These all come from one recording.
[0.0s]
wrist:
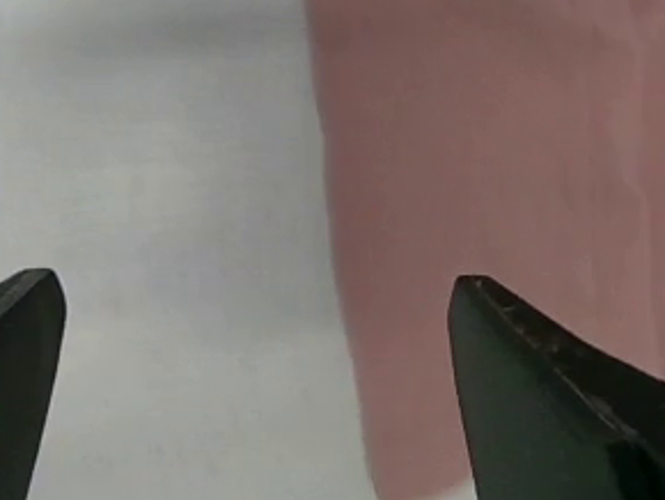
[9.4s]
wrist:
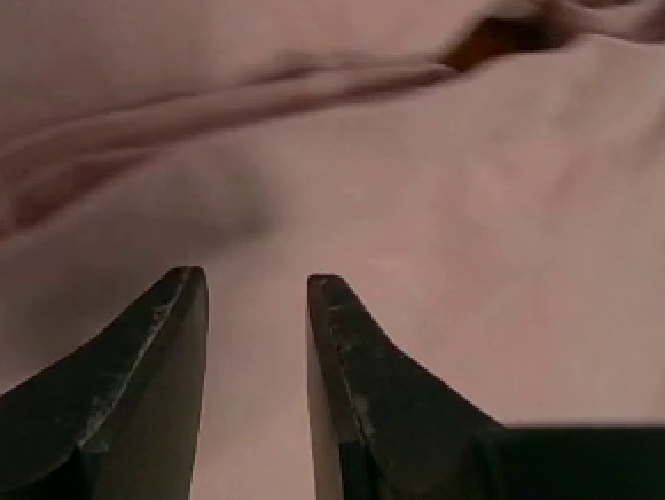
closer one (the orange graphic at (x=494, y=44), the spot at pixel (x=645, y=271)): the orange graphic at (x=494, y=44)
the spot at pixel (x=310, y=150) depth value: 17.5 cm
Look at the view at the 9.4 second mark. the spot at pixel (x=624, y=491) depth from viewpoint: 3.4 cm
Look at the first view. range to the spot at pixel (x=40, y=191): 25.2 cm
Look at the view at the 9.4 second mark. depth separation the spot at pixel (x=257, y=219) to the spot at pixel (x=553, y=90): 4.3 cm
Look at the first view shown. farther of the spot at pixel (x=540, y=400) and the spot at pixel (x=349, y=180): the spot at pixel (x=349, y=180)
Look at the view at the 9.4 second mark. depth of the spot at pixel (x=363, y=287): 20.2 cm
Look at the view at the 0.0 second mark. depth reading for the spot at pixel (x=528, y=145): 28.6 cm
